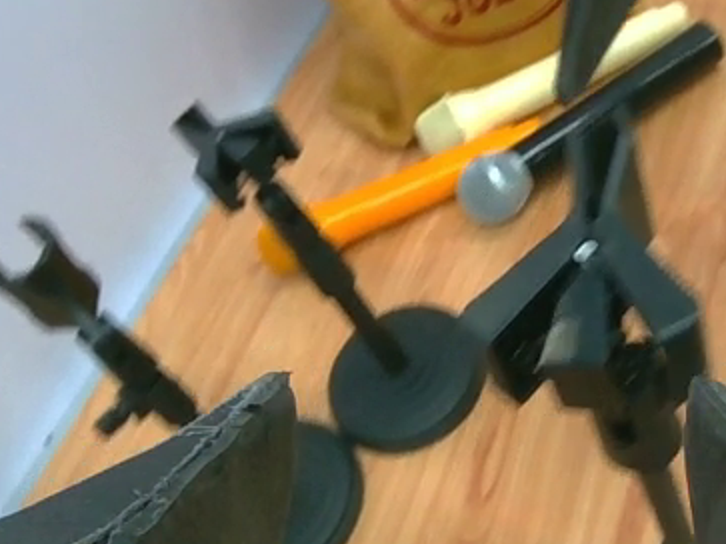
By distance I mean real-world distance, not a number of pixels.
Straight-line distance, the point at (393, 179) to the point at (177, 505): 57.9 centimeters.
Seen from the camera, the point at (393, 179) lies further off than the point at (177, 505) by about 56.9 centimeters.
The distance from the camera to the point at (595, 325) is 17.7 centimeters.
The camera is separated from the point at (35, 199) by 69.1 centimeters.
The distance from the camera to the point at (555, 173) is 64.2 centimeters.
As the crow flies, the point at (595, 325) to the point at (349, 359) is 42.3 centimeters.
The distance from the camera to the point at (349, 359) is 59.4 centimeters.
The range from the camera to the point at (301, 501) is 53.9 centimeters.
